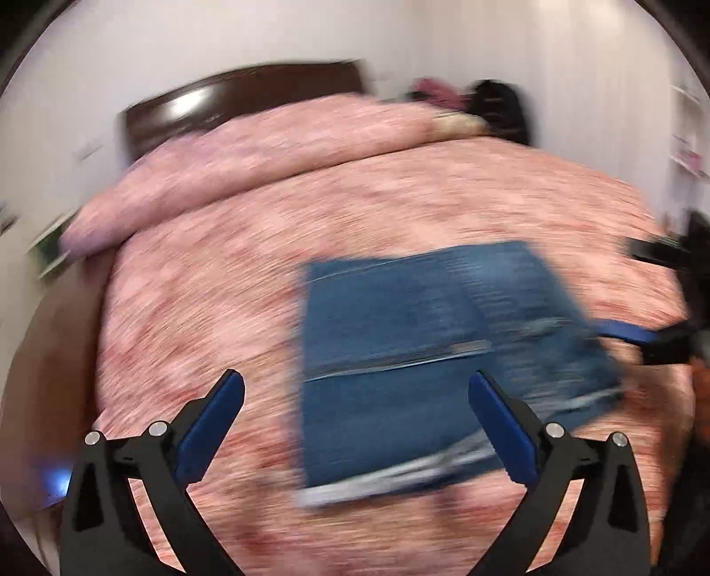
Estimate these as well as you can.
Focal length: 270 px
**The spot at [314, 499] is how far from the camera?**
13.8 cm

**The spot at [583, 362] is how far from the camera?**
18.6 cm

**The spot at [503, 122] is how far from the camera?**
150.9 cm

**The spot at [450, 442] is how far from the camera?**
15.8 cm

**The spot at [291, 238] is how far from the camera?**
41.8 cm

**The spot at [181, 107] is how far from the camera?**
111.7 cm

